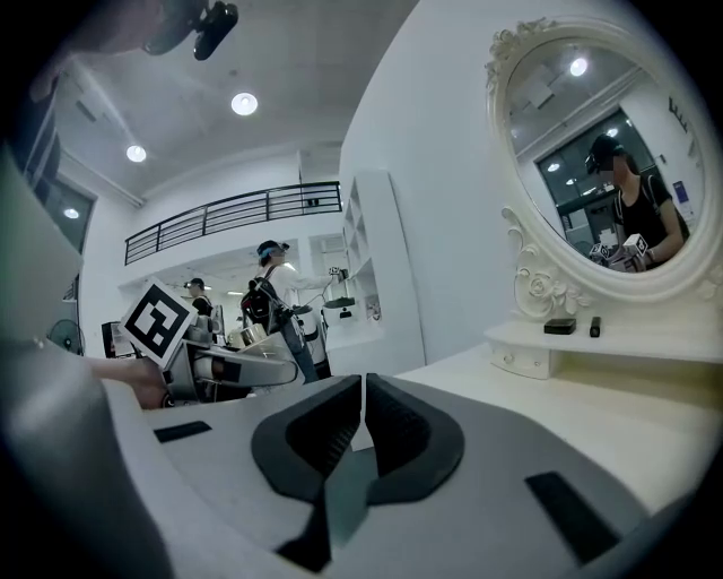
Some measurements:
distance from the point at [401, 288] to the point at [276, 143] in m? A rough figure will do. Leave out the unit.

4.8

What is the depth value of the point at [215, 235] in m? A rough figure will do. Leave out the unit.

2.9

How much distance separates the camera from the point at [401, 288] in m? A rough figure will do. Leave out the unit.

1.0

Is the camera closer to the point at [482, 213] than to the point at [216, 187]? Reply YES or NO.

YES

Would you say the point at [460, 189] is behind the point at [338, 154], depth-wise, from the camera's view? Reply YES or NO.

NO

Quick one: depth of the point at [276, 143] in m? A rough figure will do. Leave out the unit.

3.2

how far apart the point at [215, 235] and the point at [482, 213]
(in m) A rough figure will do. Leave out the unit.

4.3

